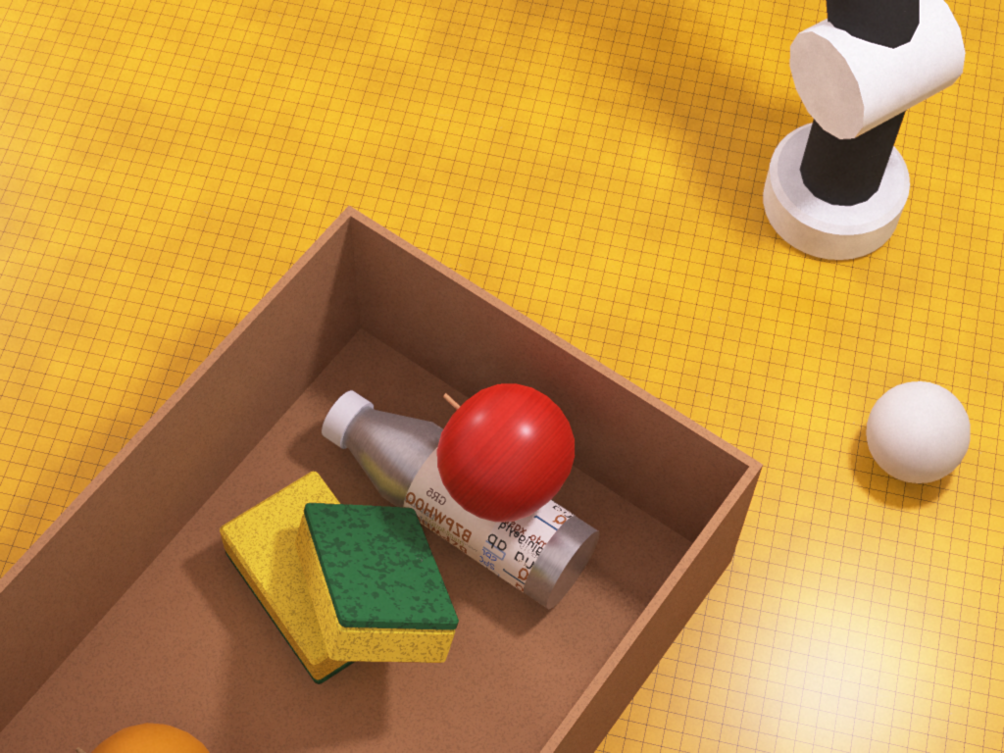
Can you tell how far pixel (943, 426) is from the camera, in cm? About 98.9 cm.
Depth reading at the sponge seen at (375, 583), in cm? About 91.0 cm.
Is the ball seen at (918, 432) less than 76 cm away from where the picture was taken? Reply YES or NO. NO.
